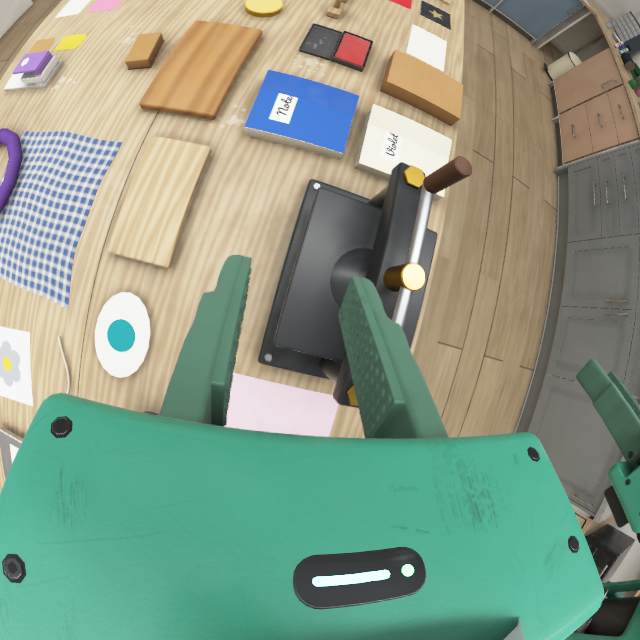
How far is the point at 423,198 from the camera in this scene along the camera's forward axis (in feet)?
0.96

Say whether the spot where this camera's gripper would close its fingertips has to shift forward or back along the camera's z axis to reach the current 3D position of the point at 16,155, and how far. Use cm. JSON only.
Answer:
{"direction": "forward", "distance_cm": 19.5}

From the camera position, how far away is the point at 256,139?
0.48m

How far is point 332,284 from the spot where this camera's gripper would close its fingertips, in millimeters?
273

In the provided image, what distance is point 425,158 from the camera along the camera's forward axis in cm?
51.8

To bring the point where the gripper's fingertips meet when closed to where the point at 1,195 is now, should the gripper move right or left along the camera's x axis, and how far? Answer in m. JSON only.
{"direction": "left", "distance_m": 0.622}

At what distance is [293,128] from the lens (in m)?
0.46

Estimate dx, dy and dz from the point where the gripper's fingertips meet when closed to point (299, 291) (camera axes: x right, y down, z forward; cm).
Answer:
(-1.6, -1.7, 26.4)

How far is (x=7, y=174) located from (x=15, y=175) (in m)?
0.02

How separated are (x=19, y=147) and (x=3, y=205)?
0.13 metres

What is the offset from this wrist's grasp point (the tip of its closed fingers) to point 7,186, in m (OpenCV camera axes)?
(-0.609, -0.244, 0.199)

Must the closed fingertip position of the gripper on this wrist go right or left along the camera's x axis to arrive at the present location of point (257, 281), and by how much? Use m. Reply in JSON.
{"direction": "left", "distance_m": 0.092}

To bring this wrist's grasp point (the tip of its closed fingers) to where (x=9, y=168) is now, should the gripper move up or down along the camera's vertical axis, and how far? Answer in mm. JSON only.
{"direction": "up", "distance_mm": 282}

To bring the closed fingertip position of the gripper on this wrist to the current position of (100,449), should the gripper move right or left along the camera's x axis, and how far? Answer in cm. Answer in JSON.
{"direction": "left", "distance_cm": 2.2}

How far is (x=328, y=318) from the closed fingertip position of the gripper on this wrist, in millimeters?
276

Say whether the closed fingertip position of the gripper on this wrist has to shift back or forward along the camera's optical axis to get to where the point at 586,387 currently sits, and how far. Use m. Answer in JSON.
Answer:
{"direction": "forward", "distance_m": 0.034}

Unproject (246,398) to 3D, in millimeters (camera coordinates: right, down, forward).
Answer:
(-125, 134, 506)

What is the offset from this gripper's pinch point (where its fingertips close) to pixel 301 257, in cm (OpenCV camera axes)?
(-1.4, -6.2, 26.1)

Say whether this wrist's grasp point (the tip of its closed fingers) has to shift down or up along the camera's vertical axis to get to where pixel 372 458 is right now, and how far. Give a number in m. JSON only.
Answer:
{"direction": "down", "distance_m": 0.044}
